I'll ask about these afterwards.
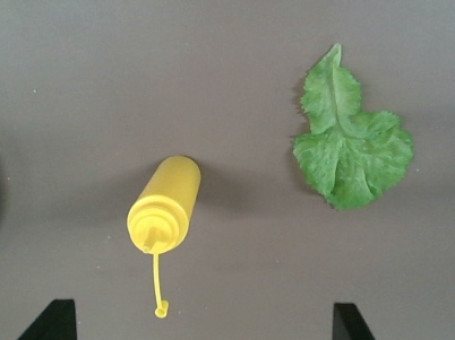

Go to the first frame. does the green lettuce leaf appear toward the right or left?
right

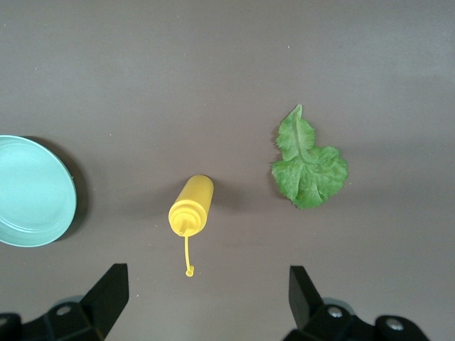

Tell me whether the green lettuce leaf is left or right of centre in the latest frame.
right

